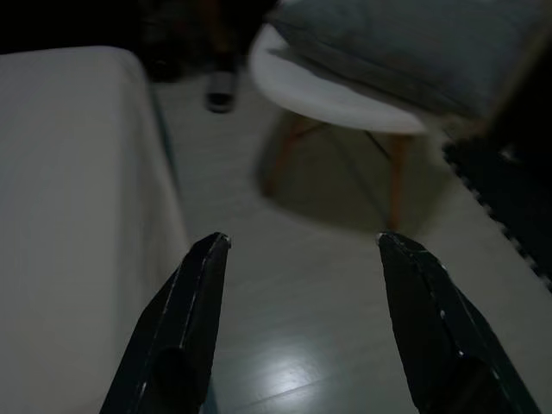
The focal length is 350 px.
- From where the camera stands, is pixel (x=334, y=65) or pixel (x=97, y=328) closer?
- Pixel (x=97, y=328).
- Let me know the depth of pixel (x=120, y=149). (Unit: inches) Round it. Write numbers in words.
- Twenty-three inches.
- From where this photo was taken, how far away is pixel (x=243, y=193)? (Unit: inches) Round it. Write numbers in words.
- Forty inches.
- What distance separates pixel (x=330, y=296) from the camera? (Unit: inches) Round it. Write numbers in words.
- Thirty-four inches.
- Estimate the camera's range to pixel (x=72, y=299). (Unit: inches) Round it. Write numbers in words.
- Fifteen inches.
